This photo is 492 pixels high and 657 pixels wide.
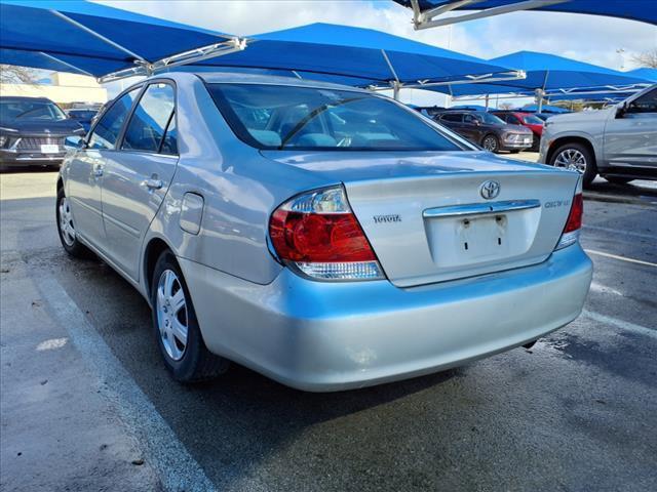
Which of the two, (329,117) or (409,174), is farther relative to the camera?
(329,117)

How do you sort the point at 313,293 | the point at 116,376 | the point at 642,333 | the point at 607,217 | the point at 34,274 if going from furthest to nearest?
1. the point at 607,217
2. the point at 34,274
3. the point at 642,333
4. the point at 116,376
5. the point at 313,293

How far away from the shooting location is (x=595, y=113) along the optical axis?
8727mm

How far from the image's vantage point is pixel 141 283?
119 inches

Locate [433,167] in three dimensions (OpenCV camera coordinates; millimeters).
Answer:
(426, -318, 2121)

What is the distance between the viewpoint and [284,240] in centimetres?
183

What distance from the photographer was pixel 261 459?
210 centimetres

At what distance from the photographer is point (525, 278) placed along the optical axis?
86.7 inches

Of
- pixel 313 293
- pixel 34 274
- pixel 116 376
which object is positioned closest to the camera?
pixel 313 293

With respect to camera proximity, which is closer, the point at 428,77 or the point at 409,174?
the point at 409,174

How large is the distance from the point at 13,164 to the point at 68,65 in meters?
8.01

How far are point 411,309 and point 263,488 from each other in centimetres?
86

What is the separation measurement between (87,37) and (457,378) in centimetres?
1337

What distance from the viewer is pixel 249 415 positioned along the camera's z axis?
241cm

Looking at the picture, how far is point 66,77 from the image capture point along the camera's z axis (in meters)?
66.5

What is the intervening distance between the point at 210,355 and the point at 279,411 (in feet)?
1.37

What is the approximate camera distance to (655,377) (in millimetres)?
2791

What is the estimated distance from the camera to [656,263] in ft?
16.2

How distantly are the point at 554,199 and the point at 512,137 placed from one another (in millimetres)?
17189

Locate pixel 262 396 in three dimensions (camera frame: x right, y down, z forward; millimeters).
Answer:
(-327, 743, 2586)

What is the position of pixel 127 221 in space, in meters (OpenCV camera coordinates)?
(-1.18, -0.14, 3.09)

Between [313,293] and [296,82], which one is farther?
[296,82]

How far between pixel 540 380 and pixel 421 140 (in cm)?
142
